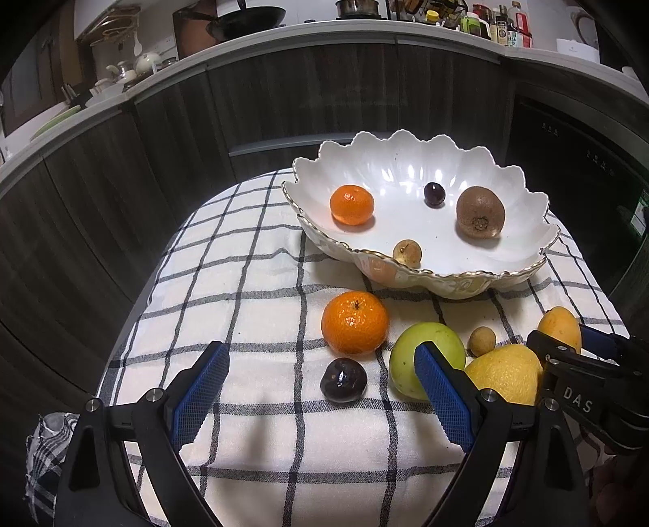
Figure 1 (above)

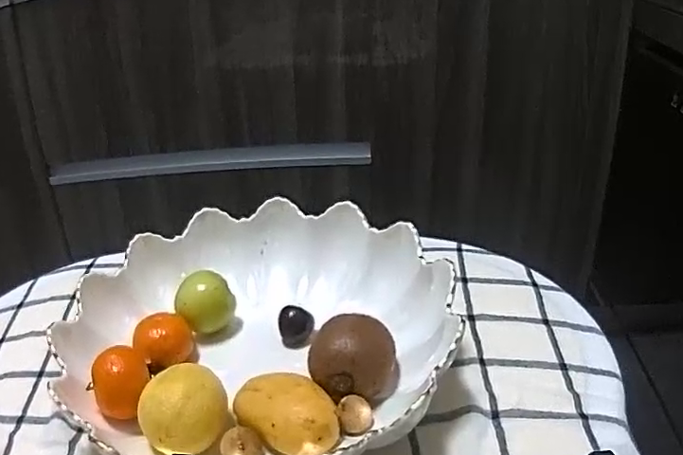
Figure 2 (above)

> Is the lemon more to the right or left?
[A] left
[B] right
A
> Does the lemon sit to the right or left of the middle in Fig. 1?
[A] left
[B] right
B
